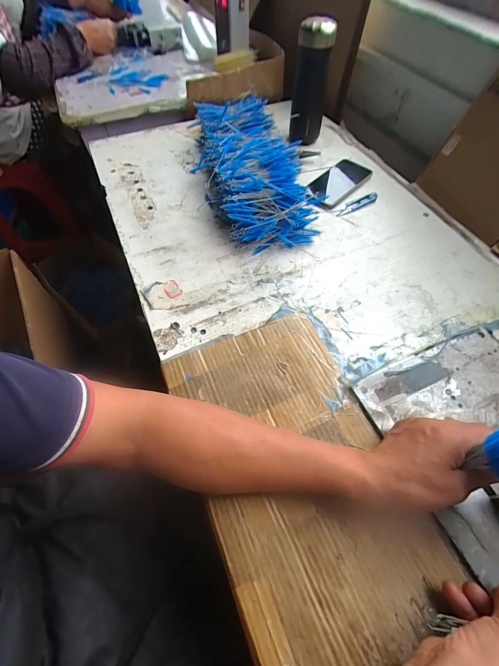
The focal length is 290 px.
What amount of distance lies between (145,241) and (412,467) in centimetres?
52.0

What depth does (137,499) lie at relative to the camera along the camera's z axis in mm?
396

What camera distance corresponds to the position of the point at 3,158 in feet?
3.263

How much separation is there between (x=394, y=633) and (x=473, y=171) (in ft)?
2.365

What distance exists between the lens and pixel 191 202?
0.594m

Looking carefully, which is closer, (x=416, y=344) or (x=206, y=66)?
(x=416, y=344)

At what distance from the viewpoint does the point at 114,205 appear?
58.8cm

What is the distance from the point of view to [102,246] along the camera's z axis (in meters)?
1.188

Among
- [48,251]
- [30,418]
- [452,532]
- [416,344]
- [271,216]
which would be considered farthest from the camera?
[48,251]

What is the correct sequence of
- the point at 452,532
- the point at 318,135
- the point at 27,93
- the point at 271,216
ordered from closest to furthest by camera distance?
the point at 452,532 → the point at 271,216 → the point at 318,135 → the point at 27,93

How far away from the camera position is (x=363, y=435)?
0.353 metres

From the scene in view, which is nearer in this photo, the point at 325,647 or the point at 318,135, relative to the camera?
the point at 325,647

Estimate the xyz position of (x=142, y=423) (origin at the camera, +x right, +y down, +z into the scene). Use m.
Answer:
(-0.104, 0.089, 0.287)

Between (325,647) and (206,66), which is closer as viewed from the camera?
(325,647)

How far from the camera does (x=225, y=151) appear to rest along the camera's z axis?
0.571m

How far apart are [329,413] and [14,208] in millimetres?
1505

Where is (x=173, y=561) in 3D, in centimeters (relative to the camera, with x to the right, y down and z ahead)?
(-9.6, 28.5, 36.7)

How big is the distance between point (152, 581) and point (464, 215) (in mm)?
792

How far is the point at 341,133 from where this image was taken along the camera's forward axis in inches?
29.07

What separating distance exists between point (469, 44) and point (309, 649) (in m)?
0.969

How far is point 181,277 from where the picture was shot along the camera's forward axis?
1.597 feet

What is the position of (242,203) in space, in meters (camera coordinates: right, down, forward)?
(-0.012, -0.219, 0.496)

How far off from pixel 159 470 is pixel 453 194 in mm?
732
